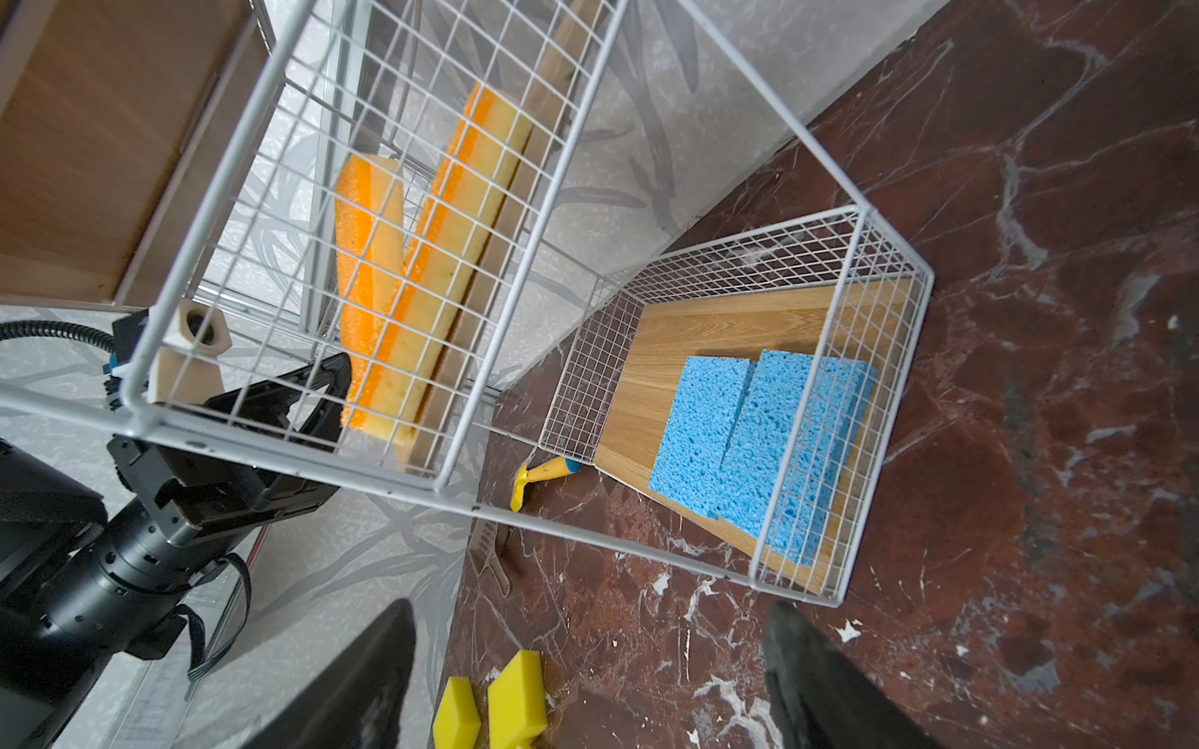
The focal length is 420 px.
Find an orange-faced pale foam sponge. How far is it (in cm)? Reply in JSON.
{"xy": [451, 235], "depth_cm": 13.9}
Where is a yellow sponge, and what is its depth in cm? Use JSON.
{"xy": [514, 693], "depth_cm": 46.5}
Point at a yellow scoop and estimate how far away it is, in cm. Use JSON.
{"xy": [559, 466], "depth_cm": 54.8}
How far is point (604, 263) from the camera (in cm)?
63.2
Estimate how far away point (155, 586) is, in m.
0.23
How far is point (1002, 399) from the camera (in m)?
0.22
